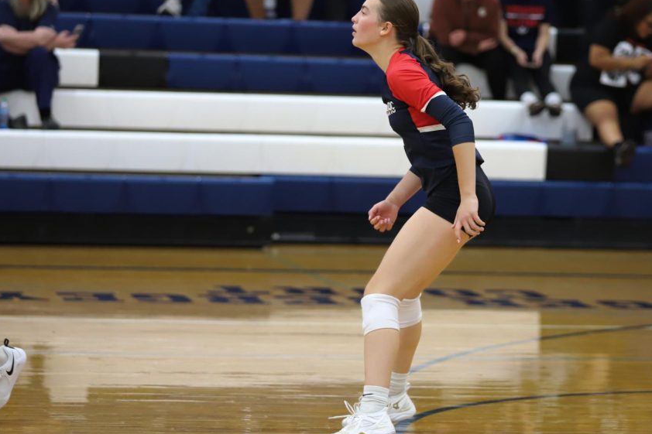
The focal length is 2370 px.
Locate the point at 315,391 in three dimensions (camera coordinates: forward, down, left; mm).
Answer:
(8752, 645, 38)

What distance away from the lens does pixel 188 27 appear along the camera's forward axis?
60.1 ft

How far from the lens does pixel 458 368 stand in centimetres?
972

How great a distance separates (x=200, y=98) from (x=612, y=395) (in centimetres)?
860

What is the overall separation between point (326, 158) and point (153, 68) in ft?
5.65

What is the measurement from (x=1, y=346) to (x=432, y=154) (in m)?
1.72

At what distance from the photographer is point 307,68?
17934 millimetres

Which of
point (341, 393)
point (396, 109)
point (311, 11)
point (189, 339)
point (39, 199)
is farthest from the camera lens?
point (311, 11)

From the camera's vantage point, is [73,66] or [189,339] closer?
[189,339]

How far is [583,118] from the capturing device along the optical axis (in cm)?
1799

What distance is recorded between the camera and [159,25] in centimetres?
1819

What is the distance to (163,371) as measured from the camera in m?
9.22

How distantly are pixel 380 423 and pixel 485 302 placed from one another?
573 centimetres

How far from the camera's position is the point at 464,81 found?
7.37 m

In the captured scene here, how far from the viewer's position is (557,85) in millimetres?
18660

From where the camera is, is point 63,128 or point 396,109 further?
point 63,128

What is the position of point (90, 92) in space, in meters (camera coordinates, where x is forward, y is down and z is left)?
(17.02, -0.89, 1.68)

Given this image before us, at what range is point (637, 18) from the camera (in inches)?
686

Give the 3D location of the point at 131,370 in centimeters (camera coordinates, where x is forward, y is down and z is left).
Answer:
(919, 60, 75)

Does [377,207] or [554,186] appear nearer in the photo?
[377,207]

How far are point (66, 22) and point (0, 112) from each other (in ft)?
5.72

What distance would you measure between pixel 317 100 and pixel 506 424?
9605 millimetres

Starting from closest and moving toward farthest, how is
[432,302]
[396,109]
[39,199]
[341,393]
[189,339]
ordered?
[396,109]
[341,393]
[189,339]
[432,302]
[39,199]
